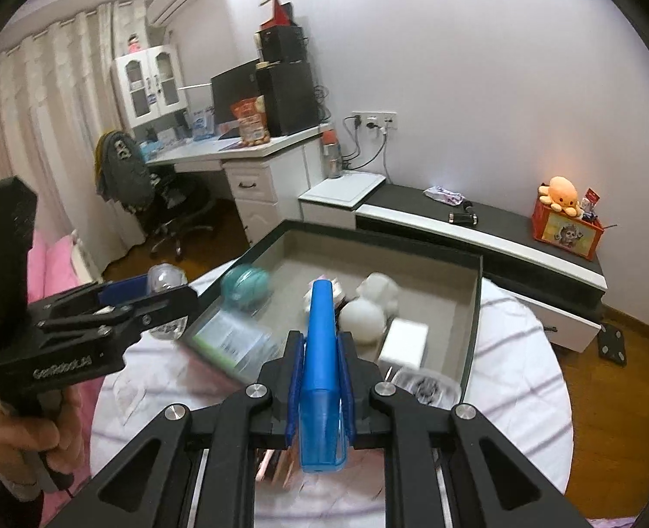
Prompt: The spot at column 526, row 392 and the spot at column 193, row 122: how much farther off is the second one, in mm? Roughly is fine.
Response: 1711 mm

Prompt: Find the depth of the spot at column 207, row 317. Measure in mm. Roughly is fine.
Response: 280 mm

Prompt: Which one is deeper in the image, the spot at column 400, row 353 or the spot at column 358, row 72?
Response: the spot at column 358, row 72

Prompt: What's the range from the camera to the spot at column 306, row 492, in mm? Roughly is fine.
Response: 157 mm

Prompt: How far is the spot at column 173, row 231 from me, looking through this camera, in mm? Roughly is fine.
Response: 1811 mm

